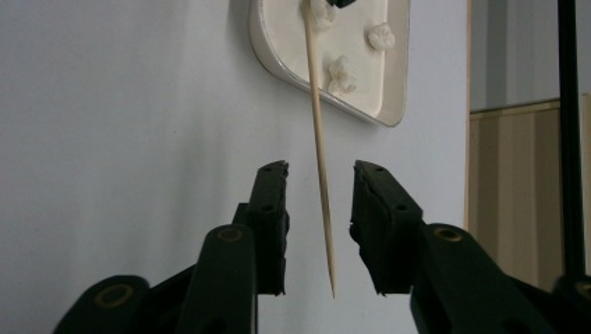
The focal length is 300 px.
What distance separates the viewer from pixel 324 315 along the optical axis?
0.189 m

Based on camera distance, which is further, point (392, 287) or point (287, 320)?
point (287, 320)

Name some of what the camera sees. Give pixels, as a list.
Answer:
- skewer (321, 152)

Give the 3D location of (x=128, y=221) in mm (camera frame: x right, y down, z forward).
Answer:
(-62, 21, 112)

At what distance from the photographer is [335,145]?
0.674ft

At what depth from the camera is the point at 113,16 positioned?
0.112m

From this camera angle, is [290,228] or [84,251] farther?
[290,228]

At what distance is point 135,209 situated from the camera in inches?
4.49

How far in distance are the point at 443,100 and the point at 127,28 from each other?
0.345 metres

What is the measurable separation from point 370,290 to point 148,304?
0.204 m

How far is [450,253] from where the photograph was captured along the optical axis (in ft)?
0.199

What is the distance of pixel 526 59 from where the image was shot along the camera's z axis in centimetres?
118.1

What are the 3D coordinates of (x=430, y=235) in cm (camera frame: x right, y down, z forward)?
(3.0, 1.5, 6.6)

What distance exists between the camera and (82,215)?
102 millimetres

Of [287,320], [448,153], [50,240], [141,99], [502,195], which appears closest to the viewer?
[50,240]

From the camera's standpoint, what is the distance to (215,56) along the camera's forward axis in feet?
0.466

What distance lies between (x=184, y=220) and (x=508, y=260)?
1.365 metres
